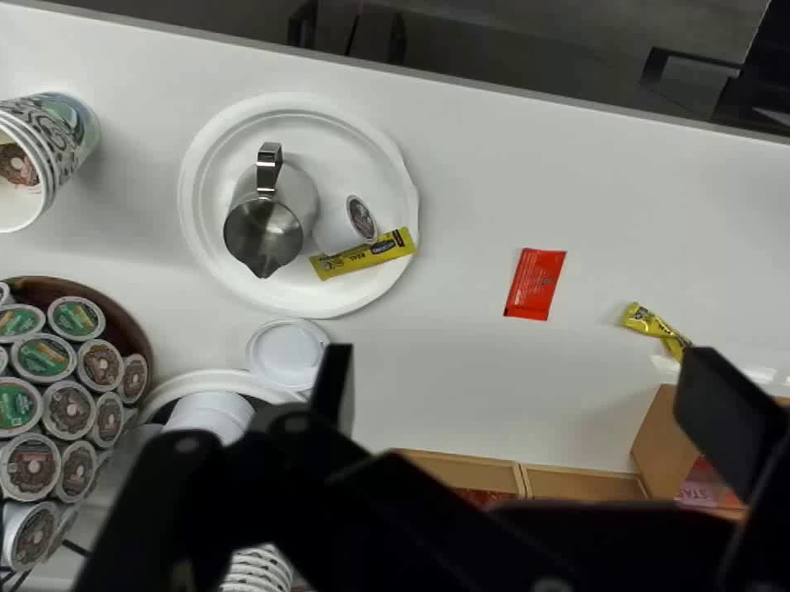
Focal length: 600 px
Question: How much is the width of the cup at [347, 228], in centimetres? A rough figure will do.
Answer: Probably around 6 centimetres.

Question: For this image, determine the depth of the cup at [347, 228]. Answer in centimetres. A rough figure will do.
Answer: 55 centimetres, roughly.

